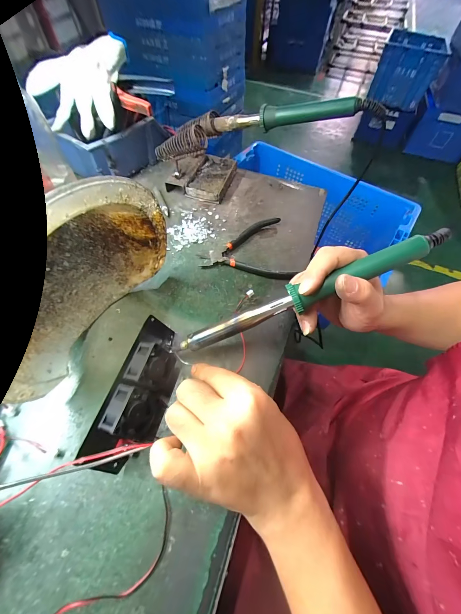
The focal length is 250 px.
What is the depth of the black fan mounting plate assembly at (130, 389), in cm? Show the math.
Edge pixels: (150, 315), (77, 458)
Actual size parallel to the image plane ≈ 16.2 cm
Size in the image = sqrt((150 - 77)^2 + (458 - 315)^2) = 161 px
Distance = focal length * actual size / size in the image = 250 * 16.2 / 161 = 25.2 cm
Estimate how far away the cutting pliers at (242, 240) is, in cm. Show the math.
Edge pixels: (200, 267), (297, 272)
Actual size parallel to the image plane ≈ 14.8 cm
Size in the image = sqrt((297 - 200)^2 + (272 - 267)^2) = 97 px
Distance = focal length * actual size / size in the image = 250 * 14.8 / 97 = 38.1 cm
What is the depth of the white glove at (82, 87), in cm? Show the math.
Edge pixels: (91, 41), (91, 140)
Actual size parallel to the image plane ≈ 15.3 cm
Size in the image = 140 - 41 = 99 px
Distance = focal length * actual size / size in the image = 250 * 15.3 / 99 = 38.6 cm
